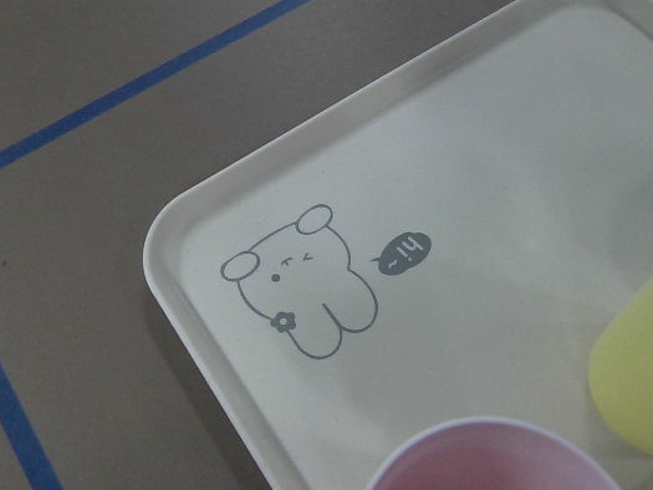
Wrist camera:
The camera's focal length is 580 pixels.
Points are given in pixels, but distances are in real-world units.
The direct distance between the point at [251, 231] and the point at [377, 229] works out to 5.9 cm.
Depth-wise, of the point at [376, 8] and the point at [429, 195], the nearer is the point at [429, 195].
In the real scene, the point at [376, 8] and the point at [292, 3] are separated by 4.8 cm, point to point.
